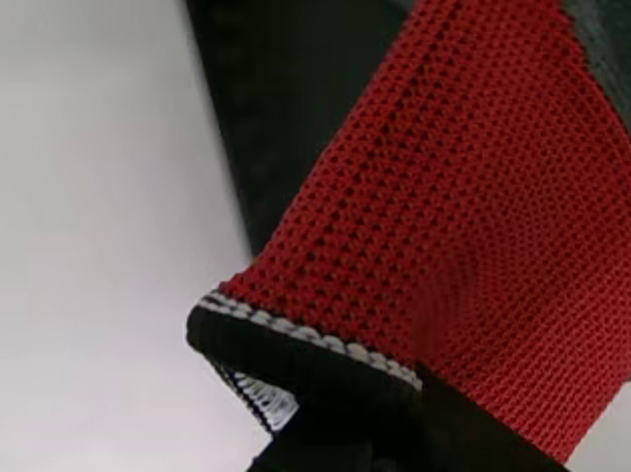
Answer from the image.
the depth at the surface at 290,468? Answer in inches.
2.7
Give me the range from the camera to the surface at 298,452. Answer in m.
0.072
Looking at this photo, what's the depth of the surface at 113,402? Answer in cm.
29.9
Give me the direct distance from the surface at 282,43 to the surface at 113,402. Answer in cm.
14.9
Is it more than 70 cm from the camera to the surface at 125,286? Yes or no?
No
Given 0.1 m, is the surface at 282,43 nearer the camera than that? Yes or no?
No
